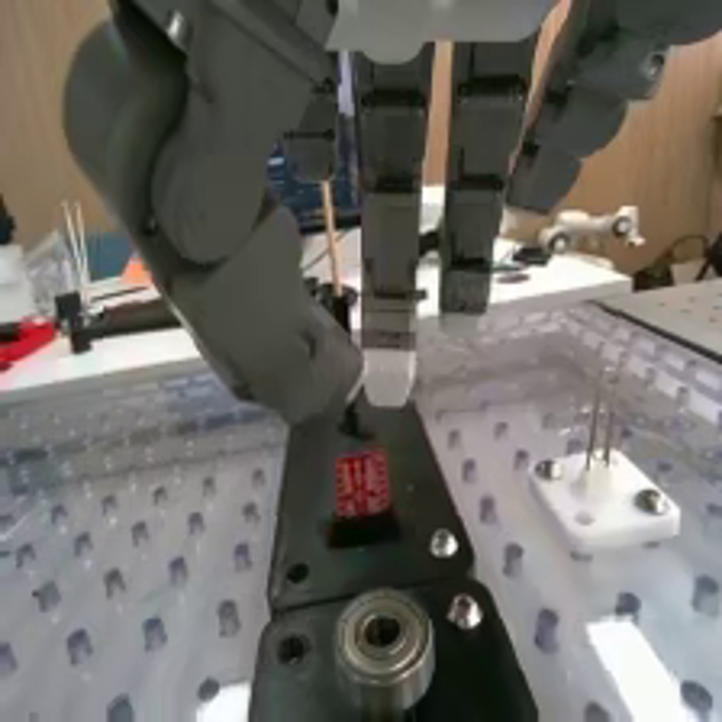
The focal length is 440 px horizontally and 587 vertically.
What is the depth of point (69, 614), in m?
0.158
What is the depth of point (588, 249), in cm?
264.2
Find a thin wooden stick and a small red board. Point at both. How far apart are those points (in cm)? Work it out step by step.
Thin wooden stick: pixel (330, 217), depth ≈ 27.5 cm
Small red board: pixel (362, 478), depth ≈ 16.0 cm
Offset in the image plane ≈ 10.1 cm
Depth offset = 27.5 − 16.0 = 11.5 cm
Total distance = √(offset in the image plane² + depth offset²) = √(10.1² + 11.5²) = 15.3 cm
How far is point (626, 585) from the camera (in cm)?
13.6
